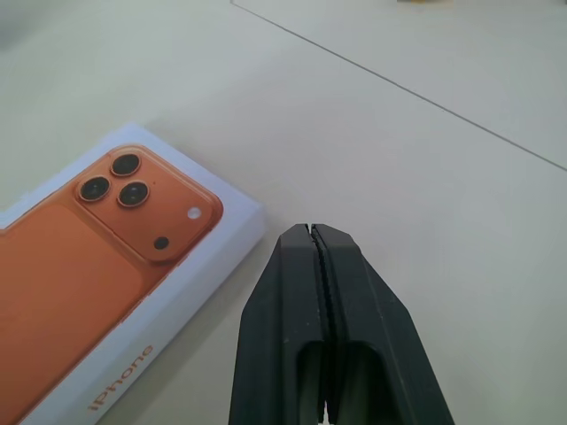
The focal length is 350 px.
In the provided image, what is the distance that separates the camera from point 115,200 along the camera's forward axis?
165 mm

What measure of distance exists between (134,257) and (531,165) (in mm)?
233

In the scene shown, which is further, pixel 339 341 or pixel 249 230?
pixel 249 230

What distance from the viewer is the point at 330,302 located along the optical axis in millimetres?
65

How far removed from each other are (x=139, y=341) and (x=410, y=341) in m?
0.110

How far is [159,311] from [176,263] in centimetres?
2.0

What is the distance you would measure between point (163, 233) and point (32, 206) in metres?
0.070

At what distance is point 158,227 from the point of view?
0.155m

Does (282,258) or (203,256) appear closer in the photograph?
(282,258)

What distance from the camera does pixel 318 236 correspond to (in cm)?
8.4

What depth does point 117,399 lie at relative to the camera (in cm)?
14.5

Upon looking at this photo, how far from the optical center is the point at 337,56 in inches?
11.18

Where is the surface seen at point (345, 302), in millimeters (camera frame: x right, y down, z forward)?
(12, 16, 63)

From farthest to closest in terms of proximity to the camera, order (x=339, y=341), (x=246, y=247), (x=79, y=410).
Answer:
(x=246, y=247)
(x=79, y=410)
(x=339, y=341)

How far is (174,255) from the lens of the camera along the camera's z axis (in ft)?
0.486

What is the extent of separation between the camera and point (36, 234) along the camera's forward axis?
157 mm

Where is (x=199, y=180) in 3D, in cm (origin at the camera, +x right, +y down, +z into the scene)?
(-3.9, -1.6, 17.1)

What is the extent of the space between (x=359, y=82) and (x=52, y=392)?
25.6cm

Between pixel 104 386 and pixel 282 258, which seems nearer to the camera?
pixel 282 258

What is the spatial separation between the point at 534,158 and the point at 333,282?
0.217m

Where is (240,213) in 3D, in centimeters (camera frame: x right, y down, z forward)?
(-1.8, 0.1, 16.2)

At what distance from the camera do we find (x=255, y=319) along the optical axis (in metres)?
0.063

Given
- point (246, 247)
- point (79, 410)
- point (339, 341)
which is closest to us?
point (339, 341)
